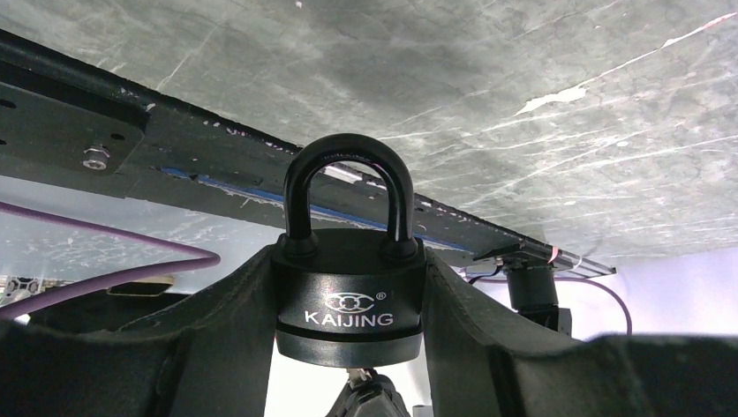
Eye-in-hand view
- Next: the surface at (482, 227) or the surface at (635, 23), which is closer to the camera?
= surface at (635, 23)
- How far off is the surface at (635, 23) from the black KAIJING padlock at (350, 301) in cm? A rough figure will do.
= 15
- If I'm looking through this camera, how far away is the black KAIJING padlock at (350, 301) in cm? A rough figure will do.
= 13
